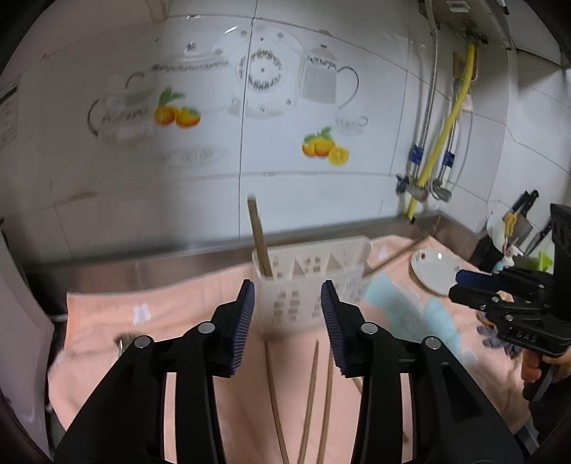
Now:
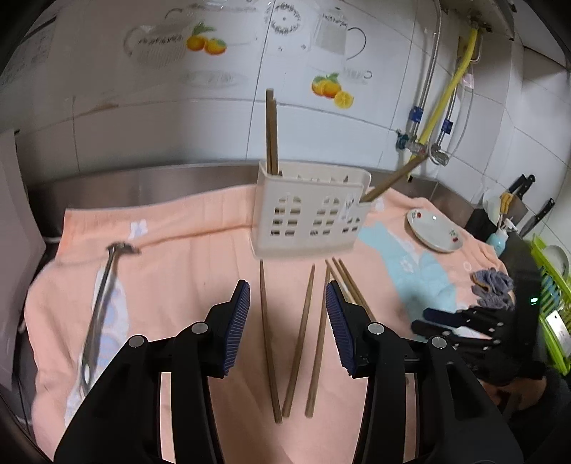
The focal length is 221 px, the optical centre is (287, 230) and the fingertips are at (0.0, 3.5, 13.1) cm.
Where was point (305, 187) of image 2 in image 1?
[302, 282]
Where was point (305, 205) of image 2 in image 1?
[304, 296]
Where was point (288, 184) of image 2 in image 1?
[284, 283]
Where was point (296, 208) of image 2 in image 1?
[295, 300]
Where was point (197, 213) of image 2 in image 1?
[197, 298]
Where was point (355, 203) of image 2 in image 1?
[356, 282]
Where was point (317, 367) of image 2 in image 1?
[324, 437]
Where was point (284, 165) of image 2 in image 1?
[278, 255]
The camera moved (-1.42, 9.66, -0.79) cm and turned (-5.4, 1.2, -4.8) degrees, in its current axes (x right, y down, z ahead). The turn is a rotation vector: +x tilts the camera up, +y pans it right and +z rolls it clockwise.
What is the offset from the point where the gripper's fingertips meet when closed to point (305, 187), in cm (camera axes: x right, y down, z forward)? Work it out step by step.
In image 1: (302, 282)
Lens distortion: small
Without the rotation = (302, 282) rotated by (5.4, -1.2, 4.8) degrees = (294, 261)
Disparity in y = 261 − 187 = 74 px
Pixels from centre = 261 − 230 = 31 px
Depth = (focal length × move down − pixels from centre × move ahead) ÷ disparity = (221 × 9.66 − 31 × (-0.79)) ÷ 74 = (2134.86 − (-24.49)) ÷ 74 = 2159.35 ÷ 74 = 29.2 cm
Right of the camera = (x − centre x) × depth ÷ focal length = (305 − 287) × 29.2 ÷ 221 = 2.4 cm
Down from the camera = (y − centre y) × depth ÷ focal length = (187 − 230) × 29.2 ÷ 221 = -5.7 cm
From the fingertips = (right, down, depth) − fingertips = (2.4, -5.7, 29.2) − (0.0, 3.5, 13.1) = (2.4, -9.2, 16.1) cm
If I closed now, would that point be between the fingertips? no
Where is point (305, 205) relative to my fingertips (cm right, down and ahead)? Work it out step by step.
In image 1: (304, 296)
Lens distortion: small
Without the rotation = (304, 296) rotated by (5.4, -1.2, 4.8) degrees = (294, 275)
Disparity in y = 275 − 205 = 70 px
Pixels from centre = 275 − 230 = 45 px
Depth = (focal length × move down − pixels from centre × move ahead) ÷ disparity = (221 × 9.66 − 45 × (-0.79)) ÷ 70 = (2134.86 − (-35.55)) ÷ 70 = 2170.41 ÷ 70 = 31.0 cm
Right of the camera ≈ 2.6 cm
Down from the camera ≈ -3.7 cm
From the fingertips = (right, down, depth) − fingertips = (2.6, -3.7, 31.0) − (0.0, 3.5, 13.1) = (2.6, -7.2, 17.9) cm
If I closed now, would that point be between the fingertips? no
